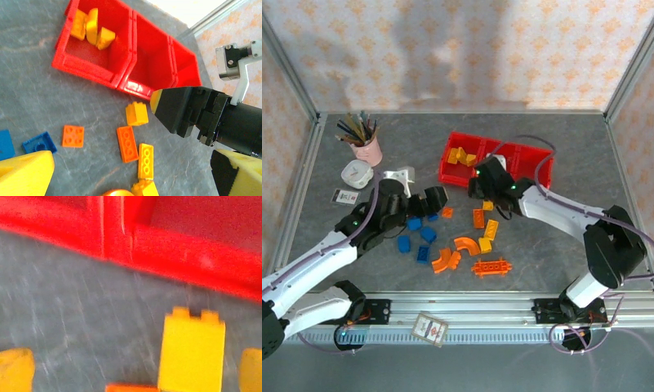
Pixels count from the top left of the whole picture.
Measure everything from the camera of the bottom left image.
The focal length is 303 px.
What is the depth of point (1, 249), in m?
0.227
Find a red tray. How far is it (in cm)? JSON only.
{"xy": [117, 233], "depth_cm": 16.1}
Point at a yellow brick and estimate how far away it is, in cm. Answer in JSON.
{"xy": [192, 354], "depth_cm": 15.6}
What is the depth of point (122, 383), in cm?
19.0
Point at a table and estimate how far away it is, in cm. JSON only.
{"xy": [1, 275], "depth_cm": 22.3}
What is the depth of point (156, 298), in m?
0.198
